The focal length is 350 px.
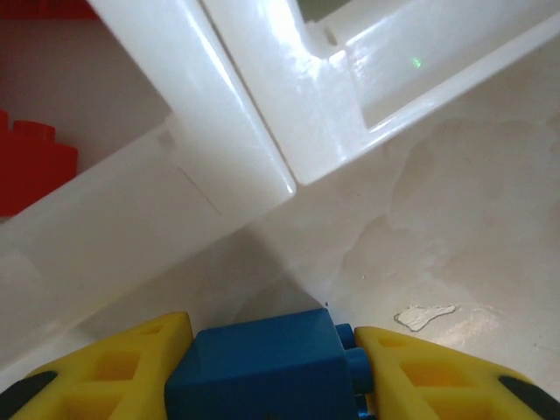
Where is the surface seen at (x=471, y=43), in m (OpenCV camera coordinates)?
(0.035, -0.030, 0.060)

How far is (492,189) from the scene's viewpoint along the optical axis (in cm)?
9.6

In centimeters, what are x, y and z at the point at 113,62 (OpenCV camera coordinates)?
(-4.7, -4.3, 9.9)

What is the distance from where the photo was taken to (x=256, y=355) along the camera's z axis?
7.5 cm

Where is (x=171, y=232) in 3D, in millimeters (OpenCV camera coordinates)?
(-20, 4, 66)

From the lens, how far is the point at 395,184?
98mm

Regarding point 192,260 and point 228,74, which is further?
point 192,260

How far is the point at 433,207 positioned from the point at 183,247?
70 millimetres

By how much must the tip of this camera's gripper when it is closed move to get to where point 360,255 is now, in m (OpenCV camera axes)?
(0.024, -0.022, 0.005)

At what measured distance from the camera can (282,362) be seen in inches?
2.75

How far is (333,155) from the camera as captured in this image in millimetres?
64

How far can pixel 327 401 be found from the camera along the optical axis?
6.7cm

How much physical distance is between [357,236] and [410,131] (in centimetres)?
3.3

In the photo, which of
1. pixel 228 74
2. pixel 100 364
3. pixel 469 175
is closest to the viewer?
pixel 228 74

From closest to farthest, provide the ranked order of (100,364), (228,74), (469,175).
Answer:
(228,74) → (100,364) → (469,175)

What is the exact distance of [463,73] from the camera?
0.207 ft

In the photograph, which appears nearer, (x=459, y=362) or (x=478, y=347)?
(x=459, y=362)

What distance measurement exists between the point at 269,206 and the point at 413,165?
0.051 meters

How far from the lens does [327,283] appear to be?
100 millimetres

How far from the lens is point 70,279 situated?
0.065 metres

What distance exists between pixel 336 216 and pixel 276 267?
0.023 metres

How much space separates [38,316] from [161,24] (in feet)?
0.201

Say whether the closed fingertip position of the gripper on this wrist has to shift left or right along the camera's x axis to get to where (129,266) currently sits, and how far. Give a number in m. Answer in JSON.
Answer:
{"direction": "left", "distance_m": 0.029}

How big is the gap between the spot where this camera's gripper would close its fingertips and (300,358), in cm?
2.4

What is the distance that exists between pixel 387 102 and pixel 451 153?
46mm
